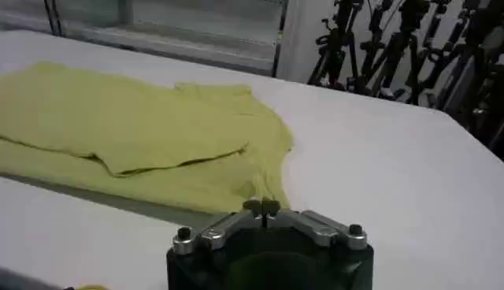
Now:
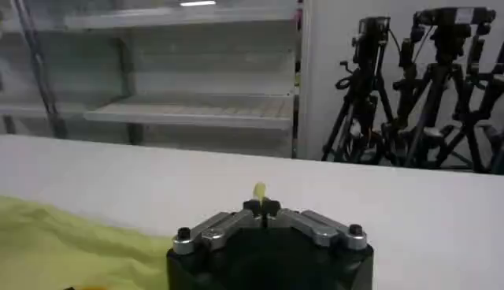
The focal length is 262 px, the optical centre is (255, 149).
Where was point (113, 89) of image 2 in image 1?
[110, 14]
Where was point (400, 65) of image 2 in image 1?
[369, 29]
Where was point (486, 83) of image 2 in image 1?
[436, 57]
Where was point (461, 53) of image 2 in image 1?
[418, 27]
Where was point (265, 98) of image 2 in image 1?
[253, 44]
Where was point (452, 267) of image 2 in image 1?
[343, 128]
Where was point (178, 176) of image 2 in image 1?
[184, 75]
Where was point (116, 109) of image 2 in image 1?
[115, 33]
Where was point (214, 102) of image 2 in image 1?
[207, 40]
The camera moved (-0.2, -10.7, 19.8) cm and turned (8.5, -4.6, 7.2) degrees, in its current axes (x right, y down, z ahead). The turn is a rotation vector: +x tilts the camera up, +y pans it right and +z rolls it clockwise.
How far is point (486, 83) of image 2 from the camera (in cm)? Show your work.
Same point in image 1: (436, 57)
Lens distortion: small
Without the rotation = (436, 57) rotated by (-8.5, 4.6, -7.2) degrees = (448, 72)
Shift in x = 448 - 486 = -38 px
Pixels from centre = 448 - 255 = 193 px
Depth = (focal length × move right - pixels from centre × move ahead) / shift = (262 × (-0.2) - 193 × 19.8) / (-38) = (-52.4 - 3821.4) / (-38) = -3873.8 / (-38) = 101.9 cm
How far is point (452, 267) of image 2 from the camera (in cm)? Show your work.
Same point in image 1: (343, 128)
Lens distortion: small
Without the rotation = (343, 128) rotated by (-8.5, 4.6, -7.2) degrees = (366, 154)
Shift in y = 154 - 267 = -113 px
Pixels from centre = 154 - 149 = 5 px
Depth = (focal length × move down - pixels from centre × move ahead) / shift = (262 × (-10.7) - 5 × 19.8) / (-113) = (-2803.4 - 99) / (-113) = -2902.4 / (-113) = 25.7 cm
